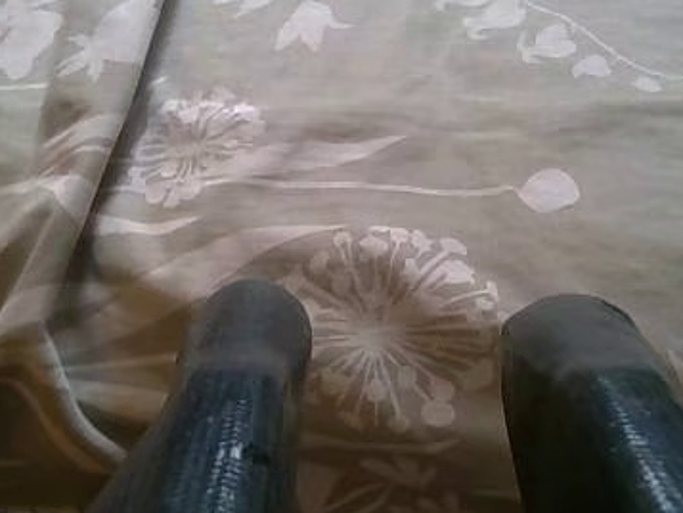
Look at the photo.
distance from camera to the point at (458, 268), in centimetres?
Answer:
29.7
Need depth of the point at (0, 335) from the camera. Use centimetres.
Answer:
30.4
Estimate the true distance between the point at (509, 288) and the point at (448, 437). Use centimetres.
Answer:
6.2
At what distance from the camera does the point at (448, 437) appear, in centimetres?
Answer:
29.5
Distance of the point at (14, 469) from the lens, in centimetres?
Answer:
34.1
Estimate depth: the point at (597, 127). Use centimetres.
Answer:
31.9
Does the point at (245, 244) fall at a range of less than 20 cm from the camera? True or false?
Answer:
false
